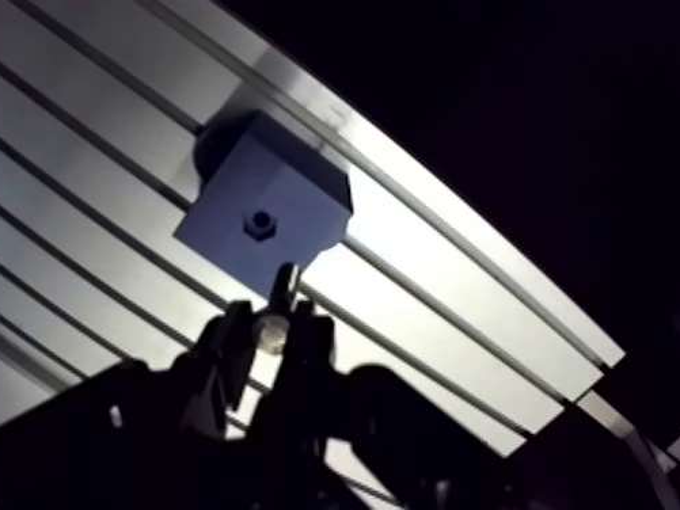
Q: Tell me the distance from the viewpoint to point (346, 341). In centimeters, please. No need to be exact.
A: Point (346, 341) sits about 40 cm away.
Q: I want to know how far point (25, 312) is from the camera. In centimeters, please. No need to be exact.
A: 39 cm from the camera.
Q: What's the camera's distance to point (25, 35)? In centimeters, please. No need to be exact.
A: Around 29 cm.
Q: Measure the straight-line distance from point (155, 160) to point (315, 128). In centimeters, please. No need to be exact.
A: About 11 cm.
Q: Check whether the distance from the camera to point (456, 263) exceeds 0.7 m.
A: Nope.
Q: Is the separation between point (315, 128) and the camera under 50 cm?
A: Yep.
